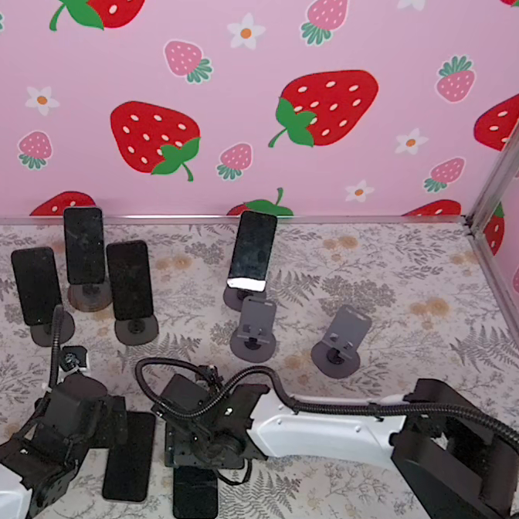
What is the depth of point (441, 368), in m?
1.008
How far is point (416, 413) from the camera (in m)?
0.524
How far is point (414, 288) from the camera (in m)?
1.123
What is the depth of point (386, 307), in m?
1.091
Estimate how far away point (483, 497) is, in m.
0.481
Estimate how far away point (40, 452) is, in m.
0.655
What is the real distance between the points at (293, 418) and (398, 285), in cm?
62.7
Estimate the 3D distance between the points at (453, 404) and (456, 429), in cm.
3.4
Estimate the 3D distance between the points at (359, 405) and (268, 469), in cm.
37.9
